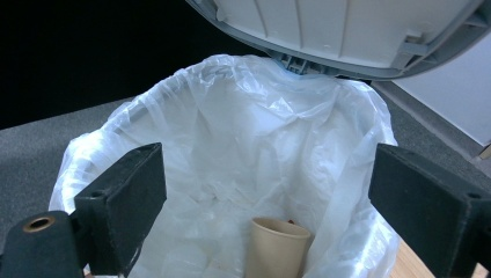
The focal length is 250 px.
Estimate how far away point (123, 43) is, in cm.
106.4
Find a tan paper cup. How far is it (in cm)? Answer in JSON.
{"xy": [280, 238], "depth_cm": 26.7}
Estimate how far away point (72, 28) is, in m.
0.939
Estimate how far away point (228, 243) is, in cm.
33.8
